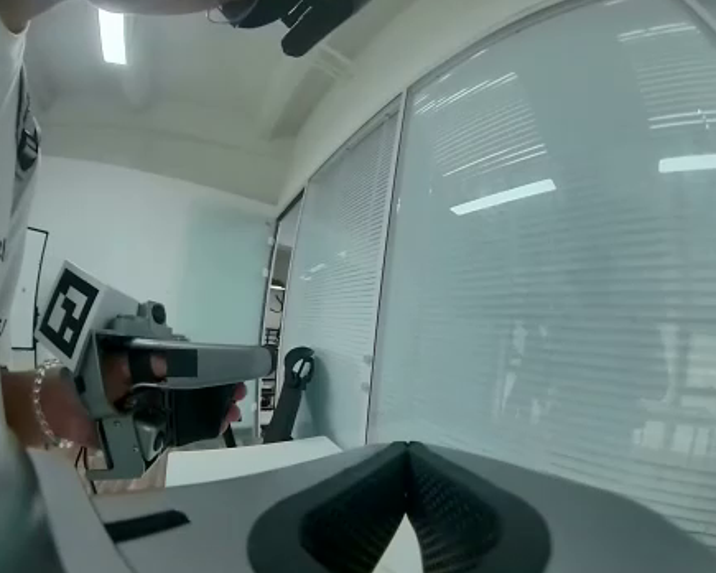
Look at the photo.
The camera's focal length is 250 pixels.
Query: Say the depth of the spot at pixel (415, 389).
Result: 0.612 meters.
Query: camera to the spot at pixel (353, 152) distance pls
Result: 1.269 meters.
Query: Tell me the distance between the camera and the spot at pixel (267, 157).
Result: 2.518 meters.
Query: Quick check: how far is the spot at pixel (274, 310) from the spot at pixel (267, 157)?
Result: 1.575 meters.
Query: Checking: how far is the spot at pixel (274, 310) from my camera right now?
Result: 2.405 meters.
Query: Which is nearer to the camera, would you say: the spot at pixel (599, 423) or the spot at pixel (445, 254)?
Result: The spot at pixel (599, 423).
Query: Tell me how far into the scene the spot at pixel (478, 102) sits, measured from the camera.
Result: 0.625 meters.
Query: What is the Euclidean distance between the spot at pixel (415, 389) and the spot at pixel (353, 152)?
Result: 1.191 meters.
